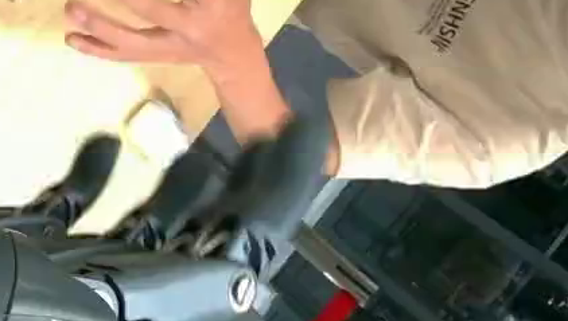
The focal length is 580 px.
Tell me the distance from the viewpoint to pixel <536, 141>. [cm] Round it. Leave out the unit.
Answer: 76
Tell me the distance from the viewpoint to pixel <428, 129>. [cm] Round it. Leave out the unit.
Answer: 75
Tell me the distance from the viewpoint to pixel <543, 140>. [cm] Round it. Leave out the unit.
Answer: 76
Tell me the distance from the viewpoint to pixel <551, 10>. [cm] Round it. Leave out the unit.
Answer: 72
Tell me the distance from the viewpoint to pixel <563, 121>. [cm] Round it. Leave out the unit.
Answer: 74
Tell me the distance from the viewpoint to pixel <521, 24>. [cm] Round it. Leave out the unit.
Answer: 73
